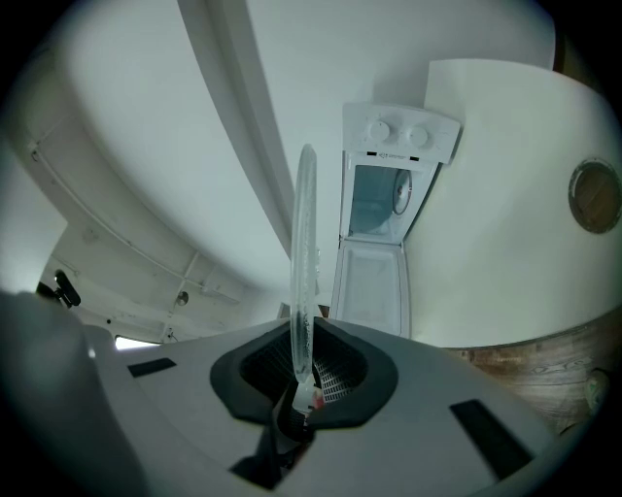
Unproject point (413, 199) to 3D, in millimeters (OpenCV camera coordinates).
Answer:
(303, -143, 373)

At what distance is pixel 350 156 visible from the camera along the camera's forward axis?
1.033 feet

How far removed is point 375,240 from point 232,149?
71.6 cm

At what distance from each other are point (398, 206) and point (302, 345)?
57.4cm

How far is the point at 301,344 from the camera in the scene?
0.091 meters

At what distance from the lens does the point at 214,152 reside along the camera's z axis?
21.75 inches

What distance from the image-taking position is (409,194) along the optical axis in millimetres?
401

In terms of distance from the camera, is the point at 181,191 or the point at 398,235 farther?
the point at 181,191

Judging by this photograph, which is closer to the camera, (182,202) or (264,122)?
(264,122)

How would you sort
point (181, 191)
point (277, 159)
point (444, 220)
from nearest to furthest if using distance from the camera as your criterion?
point (444, 220) → point (277, 159) → point (181, 191)

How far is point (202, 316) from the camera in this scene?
232.9cm

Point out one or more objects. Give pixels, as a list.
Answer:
- small round metal grommet (595, 198)

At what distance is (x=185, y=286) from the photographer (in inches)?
75.54

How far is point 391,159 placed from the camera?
294 millimetres

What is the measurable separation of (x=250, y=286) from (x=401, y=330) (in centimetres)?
358.4

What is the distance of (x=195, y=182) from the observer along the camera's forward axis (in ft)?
2.449

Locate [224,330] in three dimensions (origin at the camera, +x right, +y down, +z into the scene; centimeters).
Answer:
(-207.3, 197.4, 291.6)

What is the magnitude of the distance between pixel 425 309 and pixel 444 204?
0.274 metres
